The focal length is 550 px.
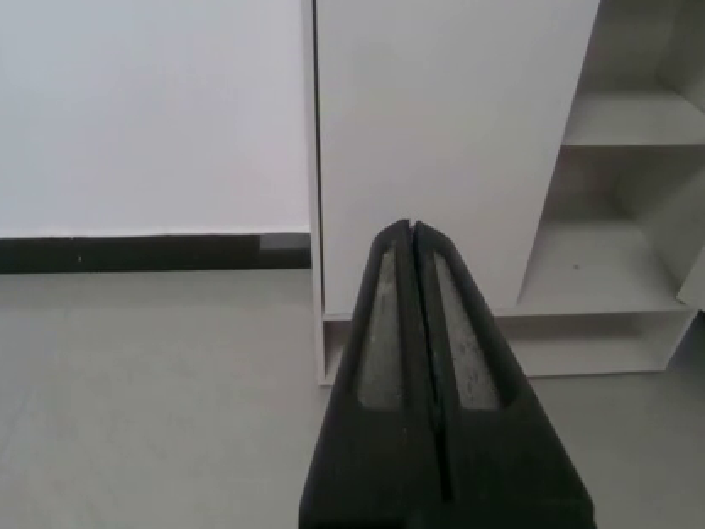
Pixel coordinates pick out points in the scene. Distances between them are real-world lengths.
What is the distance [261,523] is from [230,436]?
4.16 inches

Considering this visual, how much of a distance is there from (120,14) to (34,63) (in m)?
0.12

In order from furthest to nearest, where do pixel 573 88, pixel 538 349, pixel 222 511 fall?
pixel 538 349
pixel 222 511
pixel 573 88

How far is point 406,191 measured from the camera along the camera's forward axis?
49.0cm

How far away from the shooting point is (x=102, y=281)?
77.1 centimetres

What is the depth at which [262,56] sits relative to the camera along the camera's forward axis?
0.62m

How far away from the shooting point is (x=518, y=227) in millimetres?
526

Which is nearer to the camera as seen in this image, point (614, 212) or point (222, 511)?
point (222, 511)

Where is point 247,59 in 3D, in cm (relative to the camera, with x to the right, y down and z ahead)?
(-12.0, -23.5, 62.6)

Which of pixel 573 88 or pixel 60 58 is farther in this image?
pixel 60 58

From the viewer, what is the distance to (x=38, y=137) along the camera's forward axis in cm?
66.9

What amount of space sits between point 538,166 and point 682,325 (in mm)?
321

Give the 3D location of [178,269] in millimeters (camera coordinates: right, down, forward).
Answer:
(-248, 6, 785)

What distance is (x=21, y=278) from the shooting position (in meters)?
0.78

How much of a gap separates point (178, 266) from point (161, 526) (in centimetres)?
35.6

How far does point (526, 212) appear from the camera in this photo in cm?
51.6

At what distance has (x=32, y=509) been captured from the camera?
556 millimetres

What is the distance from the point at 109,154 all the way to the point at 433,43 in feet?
1.51

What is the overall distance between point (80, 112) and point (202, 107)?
0.474ft

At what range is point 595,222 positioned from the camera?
2.348 ft

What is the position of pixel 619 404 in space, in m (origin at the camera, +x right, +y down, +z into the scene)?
(0.332, 0.174, 0.669)

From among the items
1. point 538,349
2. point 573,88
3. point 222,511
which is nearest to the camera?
point 573,88

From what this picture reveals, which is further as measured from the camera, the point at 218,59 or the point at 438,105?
the point at 218,59
